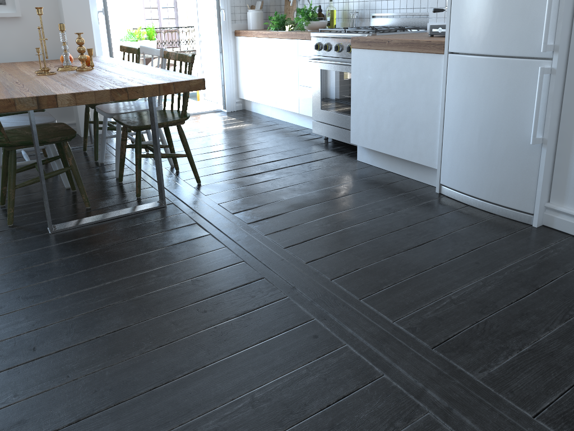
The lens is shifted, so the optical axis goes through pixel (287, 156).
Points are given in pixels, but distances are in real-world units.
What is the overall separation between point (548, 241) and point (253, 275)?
138cm

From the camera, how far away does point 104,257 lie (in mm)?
2250

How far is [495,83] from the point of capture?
8.05 ft

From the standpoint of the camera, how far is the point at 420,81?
289 centimetres

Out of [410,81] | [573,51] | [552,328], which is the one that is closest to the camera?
[552,328]

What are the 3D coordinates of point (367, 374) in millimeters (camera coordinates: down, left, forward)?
(654, -243, 1482)

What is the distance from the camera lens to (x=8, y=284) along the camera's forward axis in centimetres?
204

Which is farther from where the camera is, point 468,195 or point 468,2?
point 468,195

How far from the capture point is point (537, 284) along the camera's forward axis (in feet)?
6.35

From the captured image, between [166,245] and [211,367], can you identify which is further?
[166,245]

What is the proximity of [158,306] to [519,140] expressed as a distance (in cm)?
183

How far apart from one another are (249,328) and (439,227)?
1.19 m

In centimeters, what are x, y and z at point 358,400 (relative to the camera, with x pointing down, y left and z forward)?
(68, -20, 139)

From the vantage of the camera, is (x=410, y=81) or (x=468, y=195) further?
(x=410, y=81)

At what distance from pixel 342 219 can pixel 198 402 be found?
136 centimetres

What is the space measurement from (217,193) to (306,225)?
28.6 inches

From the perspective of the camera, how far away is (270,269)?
2099mm

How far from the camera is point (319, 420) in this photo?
4.33 feet

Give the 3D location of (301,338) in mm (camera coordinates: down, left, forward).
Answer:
(608, -48, 1656)

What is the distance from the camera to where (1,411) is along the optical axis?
4.53 ft

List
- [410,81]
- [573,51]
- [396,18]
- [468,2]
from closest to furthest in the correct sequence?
[573,51] → [468,2] → [410,81] → [396,18]

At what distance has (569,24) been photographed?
2190mm

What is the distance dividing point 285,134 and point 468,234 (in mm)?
2291
